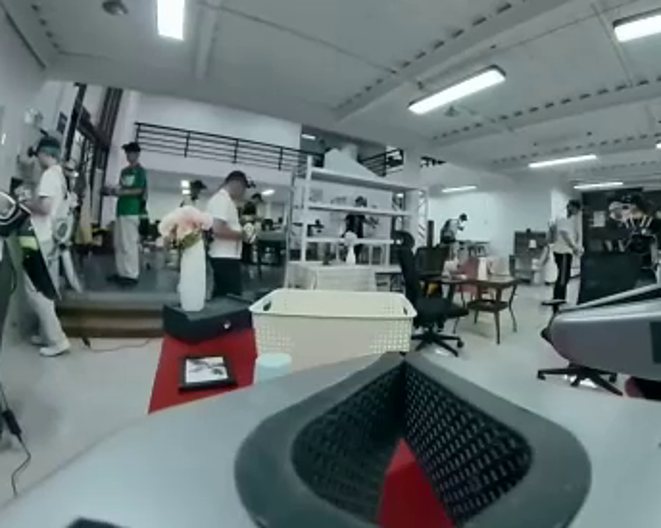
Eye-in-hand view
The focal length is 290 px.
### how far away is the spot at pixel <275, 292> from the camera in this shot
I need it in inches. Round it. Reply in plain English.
Looks like 32 inches.

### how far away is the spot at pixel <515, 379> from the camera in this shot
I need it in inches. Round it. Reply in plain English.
Looks like 3 inches.

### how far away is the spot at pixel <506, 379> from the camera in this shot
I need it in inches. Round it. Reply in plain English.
Looks like 3 inches.

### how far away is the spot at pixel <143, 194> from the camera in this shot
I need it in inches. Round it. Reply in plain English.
Looks like 132 inches.

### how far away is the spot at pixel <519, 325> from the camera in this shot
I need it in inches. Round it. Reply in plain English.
Looks like 122 inches.

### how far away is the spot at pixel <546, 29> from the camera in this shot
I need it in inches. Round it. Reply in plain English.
Looks like 57 inches.

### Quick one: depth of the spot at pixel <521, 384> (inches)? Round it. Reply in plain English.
3 inches.

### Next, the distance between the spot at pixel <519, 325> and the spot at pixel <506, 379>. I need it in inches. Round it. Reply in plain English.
I get 151 inches.

